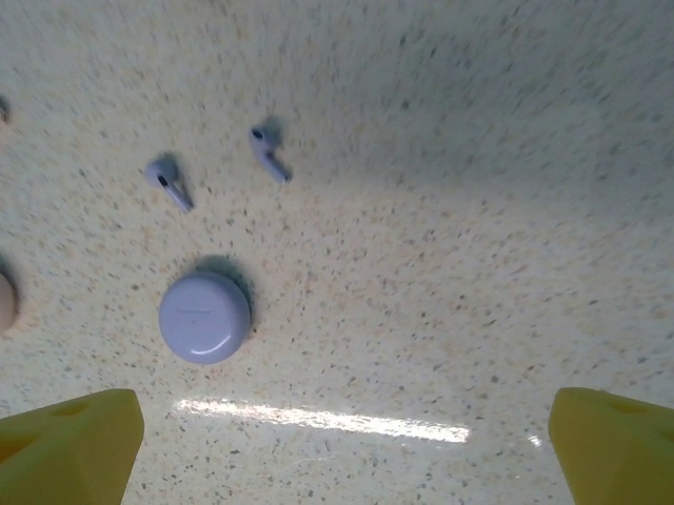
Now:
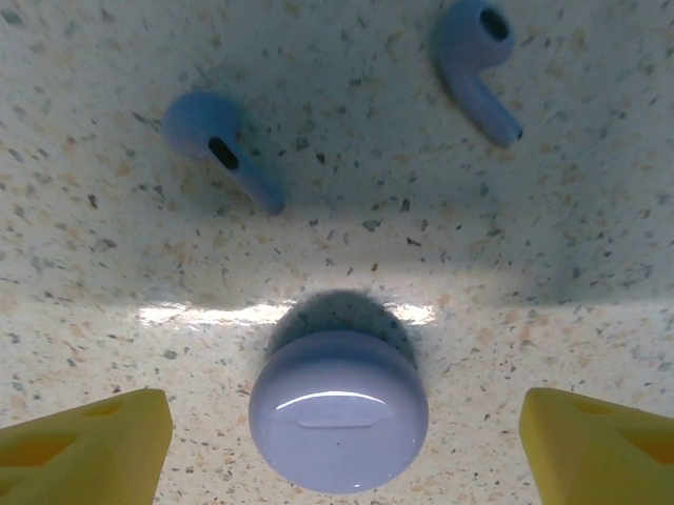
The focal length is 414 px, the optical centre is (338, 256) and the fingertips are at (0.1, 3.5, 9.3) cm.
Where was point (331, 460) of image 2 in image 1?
[191, 333]
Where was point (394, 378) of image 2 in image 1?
[226, 292]
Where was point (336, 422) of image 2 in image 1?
[194, 308]
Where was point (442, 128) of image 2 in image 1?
[259, 178]
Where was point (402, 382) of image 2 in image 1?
[232, 296]
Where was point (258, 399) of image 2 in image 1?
[164, 299]
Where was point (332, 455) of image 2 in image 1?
[192, 330]
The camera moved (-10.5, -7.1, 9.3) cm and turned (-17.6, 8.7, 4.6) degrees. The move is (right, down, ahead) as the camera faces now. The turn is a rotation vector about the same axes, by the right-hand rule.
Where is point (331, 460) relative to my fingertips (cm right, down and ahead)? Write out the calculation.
Match in image 1: (191, 333)
Lens distortion: small
Without the rotation = (191, 333) rotated by (17.6, -8.7, -4.6) degrees = (120, 220)
Shift in y = 220 - 460 = -240 px
Pixels from centre = 220 - 256 = -36 px
Depth = (focal length * move down - pixels from centre * move ahead) / shift = (414 * (-7.1) - (-36) * 9.3) / (-240) = (-2939.4 - (-334.8)) / (-240) = -2604.6 / (-240) = 10.9 cm
Right of the camera = (x - centre x) * depth / focal length = (331 - 338) * 10.9 / 414 = -0.2 cm
Down from the camera = (y - centre y) * depth / focal length = (460 - 256) * 10.9 / 414 = 5.4 cm
From the fingertips = (right, down, depth) - fingertips = (-0.2, 5.4, 10.9) - (0.1, 3.5, 9.3) = (-0.3, 1.9, 1.6) cm
If I closed now, would that point be between the fingertips? no
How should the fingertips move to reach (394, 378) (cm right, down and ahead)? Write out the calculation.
Match in image 1: (226, 292)
Lens distortion: small
Without the rotation = (226, 292) rotated by (17.6, -8.7, -4.6) degrees = (150, 174)
Shift in x = 150 - 394 = -244 px
Pixels from centre = 150 - 338 = -188 px
Depth = (focal length * move right - pixels from centre * move ahead) / shift = (414 * (-10.5) - (-188) * 9.3) / (-244) = (-4347 - (-1748.4)) / (-244) = -2598.6 / (-244) = 10.7 cm
Right of the camera = (x - centre x) * depth / focal length = (394 - 338) * 10.7 / 414 = 1.4 cm
Down from the camera = (y - centre y) * depth / focal length = (378 - 256) * 10.7 / 414 = 3.2 cm
From the fingertips = (right, down, depth) - fingertips = (1.4, 3.2, 10.7) - (0.1, 3.5, 9.3) = (1.3, -0.3, 1.4) cm
If I closed now, would that point be between the fingertips? maybe
